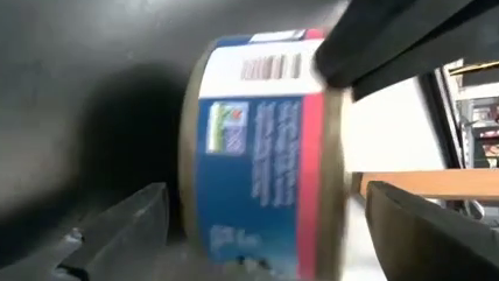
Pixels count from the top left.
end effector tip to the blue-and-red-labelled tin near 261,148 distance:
21 millimeters.
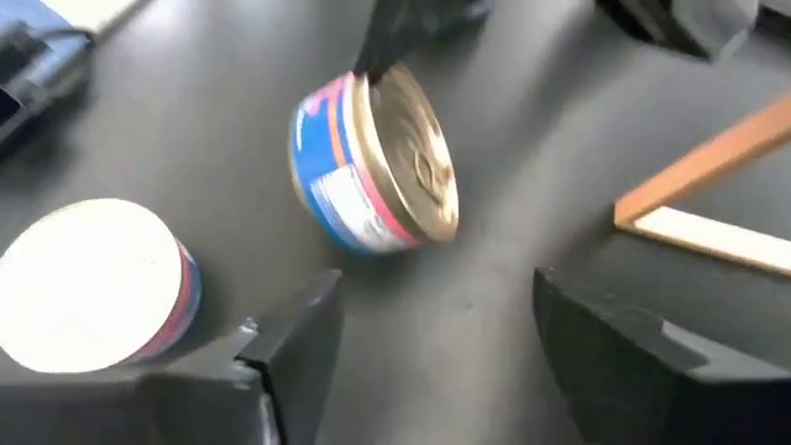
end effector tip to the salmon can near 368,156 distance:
64 millimeters.
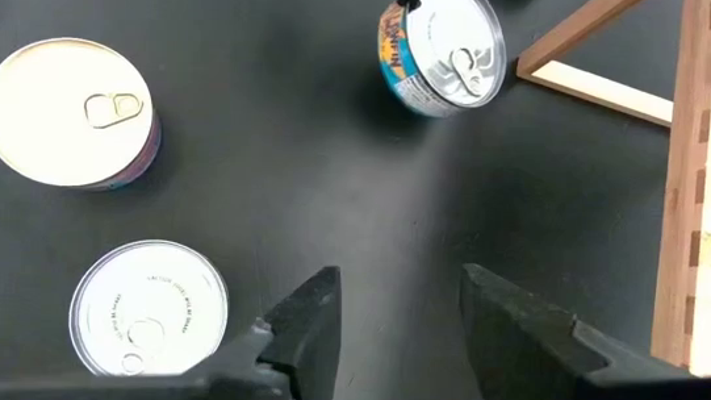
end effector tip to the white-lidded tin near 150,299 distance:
196 millimeters.
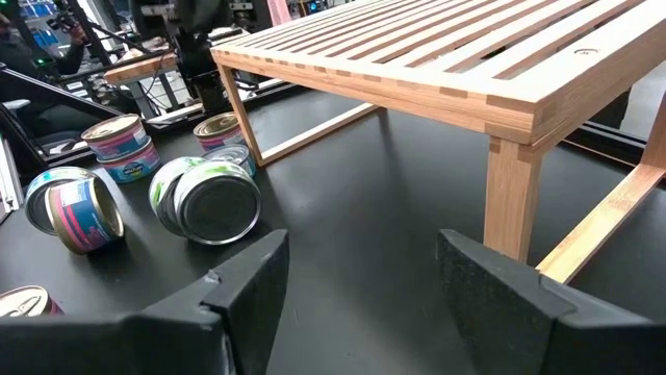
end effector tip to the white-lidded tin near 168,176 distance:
296 millimeters.
